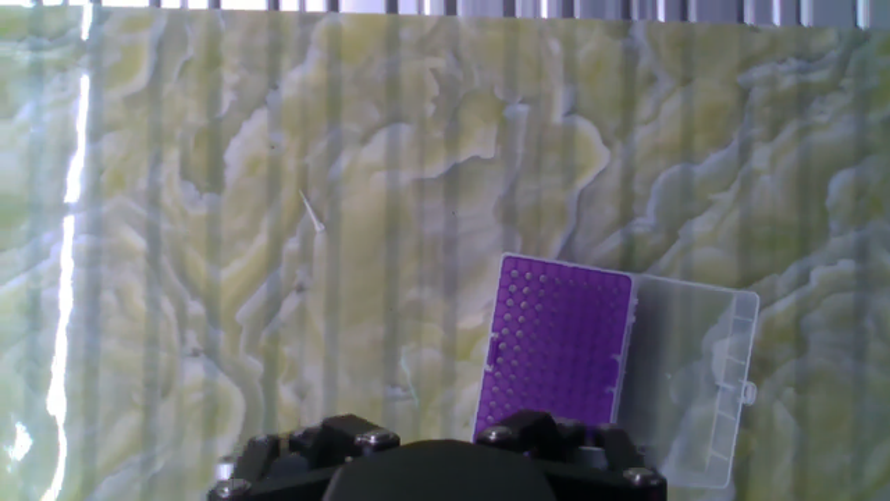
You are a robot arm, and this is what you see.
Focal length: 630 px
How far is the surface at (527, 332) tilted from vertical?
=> 88 degrees
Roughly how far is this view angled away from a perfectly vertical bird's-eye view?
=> 0 degrees
